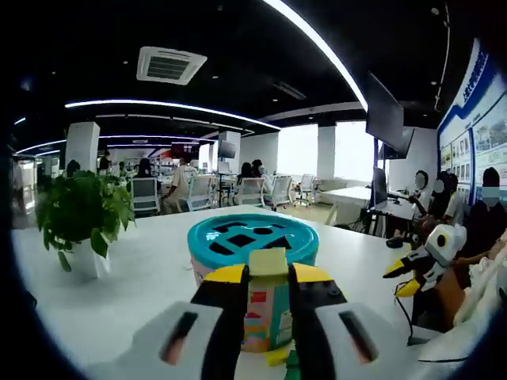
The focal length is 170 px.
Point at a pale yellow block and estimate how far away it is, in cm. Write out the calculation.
Location: (268, 261)
Opposite edges: (248, 263), (286, 260)
Size in the image = sqrt((286 - 248)**2 + (263 - 260)**2) = 38 px
True size ~ 2.9 cm
Depth = focal length * true size / size in the image = 170 * 2.9 / 38 = 13.0 cm
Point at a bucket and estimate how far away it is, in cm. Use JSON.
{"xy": [261, 316], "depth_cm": 17.0}
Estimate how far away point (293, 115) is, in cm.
472.3
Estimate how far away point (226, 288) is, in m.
0.078
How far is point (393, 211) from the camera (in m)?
0.753
